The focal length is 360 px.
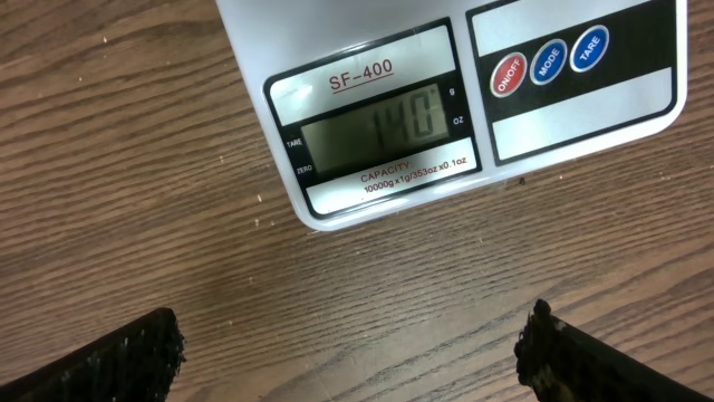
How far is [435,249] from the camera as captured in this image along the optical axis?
161 millimetres

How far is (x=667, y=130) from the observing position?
149mm

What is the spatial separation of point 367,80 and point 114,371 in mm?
108

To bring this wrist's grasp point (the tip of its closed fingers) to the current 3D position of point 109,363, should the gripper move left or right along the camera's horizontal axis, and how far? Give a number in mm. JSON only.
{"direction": "left", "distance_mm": 48}

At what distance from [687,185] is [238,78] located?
0.195 m

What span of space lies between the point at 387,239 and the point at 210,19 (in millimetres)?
116

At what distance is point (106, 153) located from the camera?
154 mm

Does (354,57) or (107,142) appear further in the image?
(107,142)

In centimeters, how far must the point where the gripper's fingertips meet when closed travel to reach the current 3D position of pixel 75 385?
5.9

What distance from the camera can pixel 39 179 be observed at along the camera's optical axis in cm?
15.7

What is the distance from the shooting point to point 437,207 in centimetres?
15.7

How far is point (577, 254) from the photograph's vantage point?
0.161m

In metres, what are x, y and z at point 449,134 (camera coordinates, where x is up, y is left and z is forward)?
(0.025, -0.033, 0.134)

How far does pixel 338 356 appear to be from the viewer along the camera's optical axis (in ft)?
0.566

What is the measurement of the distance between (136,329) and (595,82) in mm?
160

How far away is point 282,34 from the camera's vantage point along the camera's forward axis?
0.400ft

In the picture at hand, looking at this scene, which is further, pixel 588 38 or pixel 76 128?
pixel 76 128

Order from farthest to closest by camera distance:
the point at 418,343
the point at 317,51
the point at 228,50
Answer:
the point at 418,343 → the point at 228,50 → the point at 317,51

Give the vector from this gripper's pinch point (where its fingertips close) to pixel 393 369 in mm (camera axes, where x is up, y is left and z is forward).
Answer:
(-46, -17, 78)

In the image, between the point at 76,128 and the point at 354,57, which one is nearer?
the point at 354,57

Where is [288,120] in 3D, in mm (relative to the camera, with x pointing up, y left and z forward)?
(30, 26, 131)

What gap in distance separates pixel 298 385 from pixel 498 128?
0.148 metres

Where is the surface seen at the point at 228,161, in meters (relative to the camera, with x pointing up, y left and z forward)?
(0.017, 0.056, 0.154)

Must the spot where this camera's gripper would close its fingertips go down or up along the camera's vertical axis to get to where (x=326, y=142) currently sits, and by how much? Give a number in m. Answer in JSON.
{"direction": "up", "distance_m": 0.056}

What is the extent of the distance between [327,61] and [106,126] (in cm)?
10.1

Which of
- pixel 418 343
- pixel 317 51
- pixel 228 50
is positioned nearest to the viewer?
pixel 317 51

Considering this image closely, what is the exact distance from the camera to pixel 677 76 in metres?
0.129
